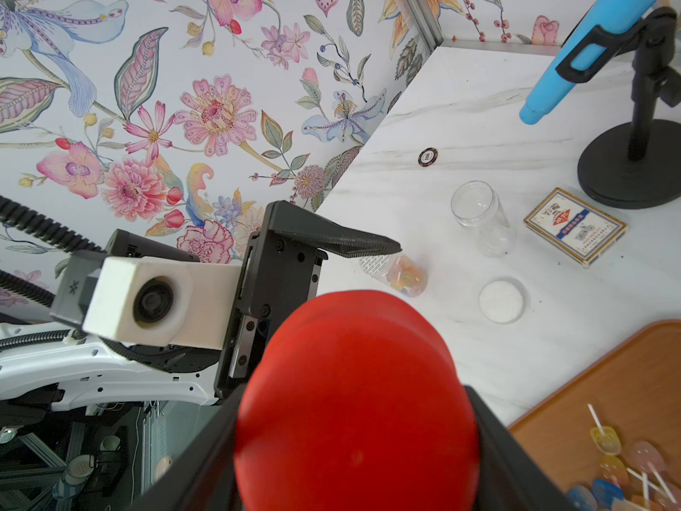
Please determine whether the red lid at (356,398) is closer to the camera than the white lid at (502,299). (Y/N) Y.
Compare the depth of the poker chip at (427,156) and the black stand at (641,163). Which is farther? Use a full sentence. Of the poker chip at (427,156) and the black stand at (641,163), the one with the larger depth is the poker chip.
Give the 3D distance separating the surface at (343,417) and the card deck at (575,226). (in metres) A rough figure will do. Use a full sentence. The card deck at (575,226) lies at a distance from the surface at (343,417) of about 0.41m.
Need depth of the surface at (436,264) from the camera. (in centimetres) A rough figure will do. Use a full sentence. The surface at (436,264) sits 47cm from the camera.
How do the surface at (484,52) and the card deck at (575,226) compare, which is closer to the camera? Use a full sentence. In the comparison between the surface at (484,52) and the card deck at (575,226), the closer to the camera is the card deck at (575,226).
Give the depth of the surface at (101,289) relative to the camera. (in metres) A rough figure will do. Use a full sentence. The camera is separated from the surface at (101,289) by 0.12m.
